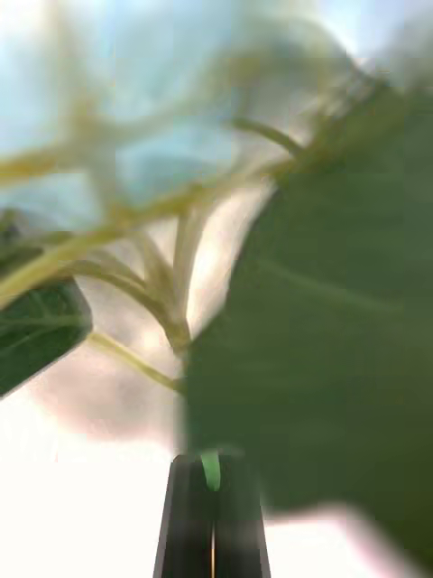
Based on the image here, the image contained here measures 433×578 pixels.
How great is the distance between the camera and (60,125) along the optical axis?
0.568 feet

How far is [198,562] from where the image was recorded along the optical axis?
0.251 feet

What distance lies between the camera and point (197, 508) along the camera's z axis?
3.52 inches

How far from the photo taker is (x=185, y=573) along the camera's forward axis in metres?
0.073

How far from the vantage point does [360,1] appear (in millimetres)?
160

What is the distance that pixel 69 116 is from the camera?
0.174 m

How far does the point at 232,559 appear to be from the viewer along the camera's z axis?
3.01 inches
